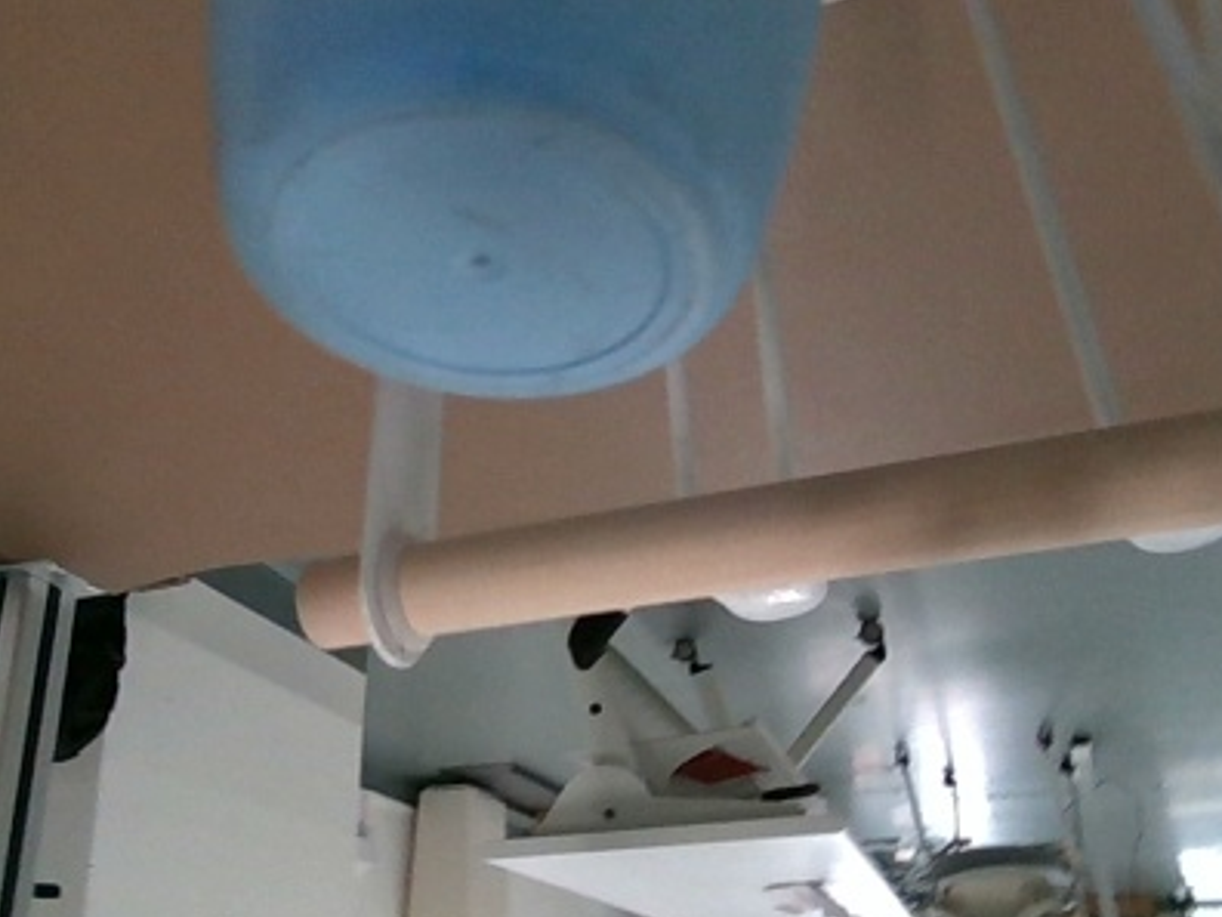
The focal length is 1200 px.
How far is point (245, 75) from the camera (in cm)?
11.4
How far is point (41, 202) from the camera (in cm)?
35.7
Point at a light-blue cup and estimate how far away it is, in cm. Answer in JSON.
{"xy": [513, 23], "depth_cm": 10.1}
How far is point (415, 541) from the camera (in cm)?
17.9
